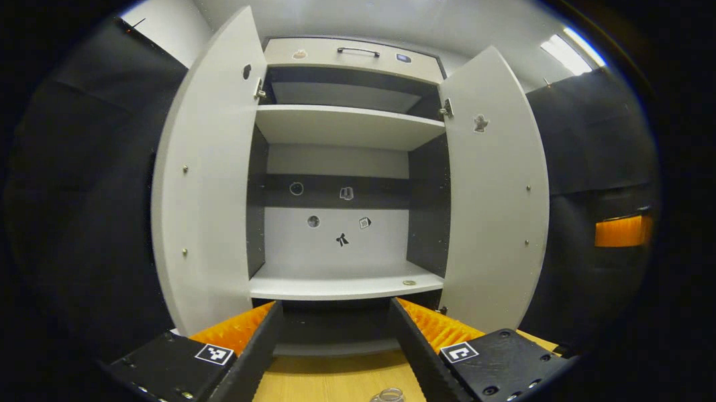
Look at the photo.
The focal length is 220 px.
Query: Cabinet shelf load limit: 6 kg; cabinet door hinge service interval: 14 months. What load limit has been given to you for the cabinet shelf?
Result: 6 kg
Query: How much distance lies between the small disc at pixel (408,283) and the grey cabinet at pixel (343,128), point to point? Measure in cm.
Result: 46.5 cm
Query: How far does the camera sit from the grey cabinet at pixel (343,128)? Measure in cm.
Result: 52.0 cm
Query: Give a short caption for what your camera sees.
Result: Open, nearly empty cabinet seen past gripper fingers
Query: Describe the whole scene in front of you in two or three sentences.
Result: A pale cabinet stands with both doors swung open, showing mostly empty shelves with several small stickers on the back panel. Two gripper fingers with orange parts and black-and-white markers reach in from the bottom, above a yellowish wooden surface. Dark material hangs on both sides, and a bright light shines at the upper right.
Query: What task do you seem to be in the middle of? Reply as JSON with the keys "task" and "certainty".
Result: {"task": "working at an open cabinet, possibly opening or closing its doors or handling items in it", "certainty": "low"}
Query: What's the camera's distance to the spot at pixel (462,85)? Measure in cm.
Result: 39.4 cm
Query: How far is the small disc at pixel (408,283) from where the picture was taken? Measure in cm.
Result: 47.3 cm
